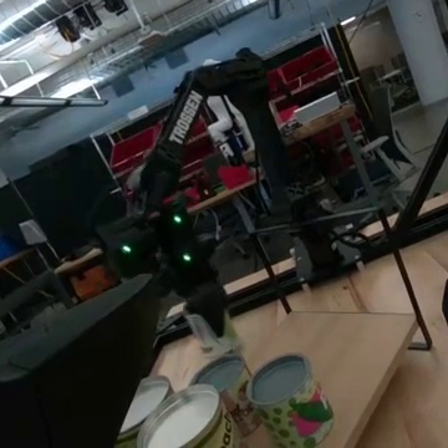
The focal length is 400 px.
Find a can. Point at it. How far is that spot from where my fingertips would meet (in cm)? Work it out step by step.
Where the fingertips would meet: at (312, 298), depth ≈ 11.0 cm
Can: at (288, 397), depth ≈ 34.9 cm
Forward = object depth - fingertip depth = 34.9 - 11.0 = 23.9 cm
Right of the fingertips ≈ 0.1 cm
Down from the fingertips ≈ 12.8 cm
Distance = √(forward² + right² + down²) = √(23.9² + 0.1² + 12.8²) = 27.1 cm
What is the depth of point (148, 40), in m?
4.75
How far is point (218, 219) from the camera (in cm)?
364.2
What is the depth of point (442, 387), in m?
0.41
